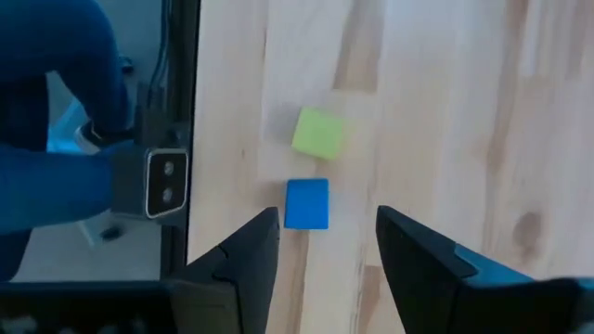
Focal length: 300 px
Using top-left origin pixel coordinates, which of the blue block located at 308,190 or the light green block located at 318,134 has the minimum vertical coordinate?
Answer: the light green block
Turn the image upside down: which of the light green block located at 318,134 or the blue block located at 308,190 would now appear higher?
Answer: the blue block
